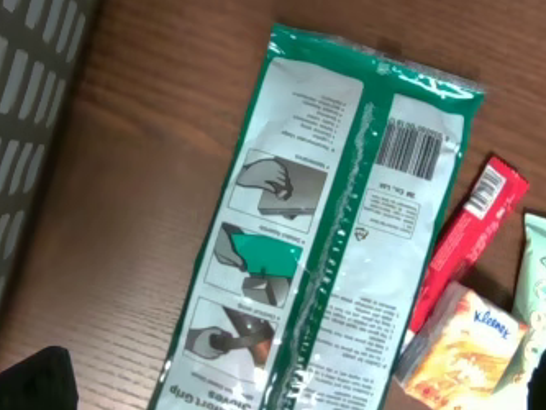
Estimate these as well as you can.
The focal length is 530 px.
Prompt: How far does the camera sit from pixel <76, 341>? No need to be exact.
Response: Pixel <76, 341> sits about 339 millimeters away.

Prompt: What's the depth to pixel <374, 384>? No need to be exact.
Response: The depth is 324 millimeters.

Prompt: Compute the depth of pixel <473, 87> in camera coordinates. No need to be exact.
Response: Approximately 328 millimeters.

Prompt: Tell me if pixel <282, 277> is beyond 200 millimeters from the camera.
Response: Yes.

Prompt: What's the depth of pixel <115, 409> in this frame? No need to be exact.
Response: 341 millimeters.

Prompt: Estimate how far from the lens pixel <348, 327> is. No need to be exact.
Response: About 323 millimeters.

